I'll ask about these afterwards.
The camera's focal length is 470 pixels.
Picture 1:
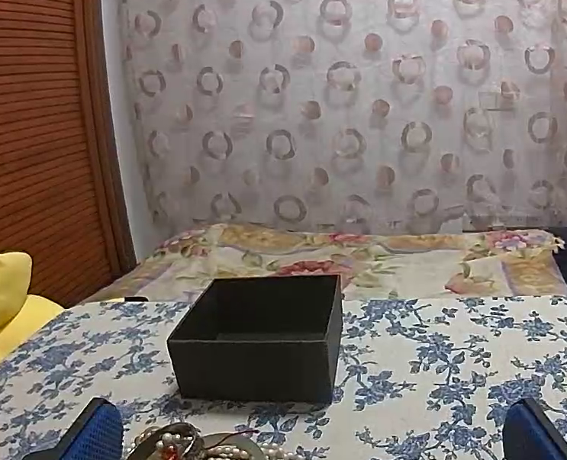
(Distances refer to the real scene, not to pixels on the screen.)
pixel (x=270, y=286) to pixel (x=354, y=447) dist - 0.2 m
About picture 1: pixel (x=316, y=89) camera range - 2.2 m
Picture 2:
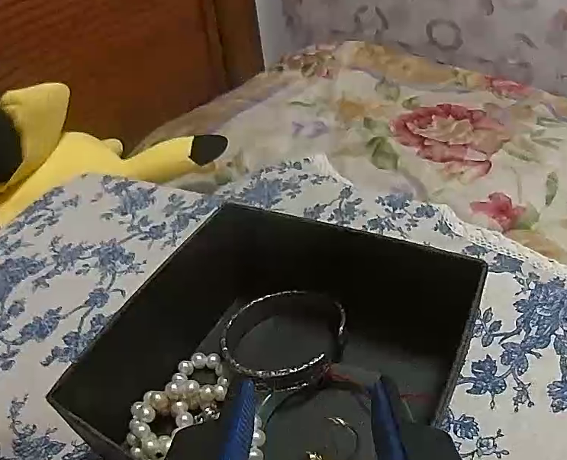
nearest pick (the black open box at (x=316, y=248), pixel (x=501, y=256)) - the black open box at (x=316, y=248)
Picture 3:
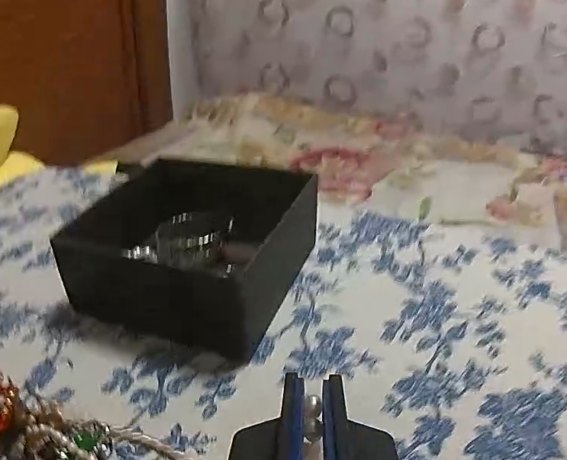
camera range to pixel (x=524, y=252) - 0.3 m
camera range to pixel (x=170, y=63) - 2.3 m
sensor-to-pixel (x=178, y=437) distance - 0.2 m
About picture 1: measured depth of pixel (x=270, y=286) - 0.5 m
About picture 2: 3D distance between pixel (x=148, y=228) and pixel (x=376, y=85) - 1.0 m
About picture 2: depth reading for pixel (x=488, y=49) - 1.7 m
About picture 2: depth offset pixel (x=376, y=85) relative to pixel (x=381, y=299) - 1.0 m
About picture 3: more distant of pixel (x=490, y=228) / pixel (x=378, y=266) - pixel (x=490, y=228)
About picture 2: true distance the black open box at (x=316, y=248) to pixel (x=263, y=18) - 2.2 m
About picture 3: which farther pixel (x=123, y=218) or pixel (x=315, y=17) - pixel (x=315, y=17)
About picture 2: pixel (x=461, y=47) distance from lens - 1.8 m
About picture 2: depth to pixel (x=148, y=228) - 0.3 m
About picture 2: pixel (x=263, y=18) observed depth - 2.1 m
